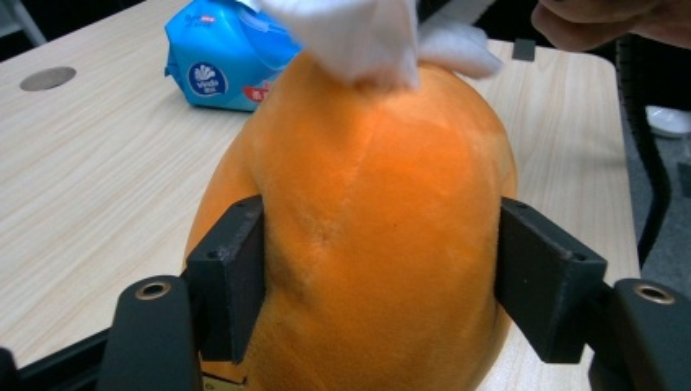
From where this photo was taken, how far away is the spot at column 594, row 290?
It's about 6.8 centimeters away.
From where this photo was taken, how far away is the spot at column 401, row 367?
It's about 7.5 centimeters away.
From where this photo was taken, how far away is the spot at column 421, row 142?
It's about 7.5 centimeters away.
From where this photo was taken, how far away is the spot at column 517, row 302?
It's about 8.1 centimeters away.
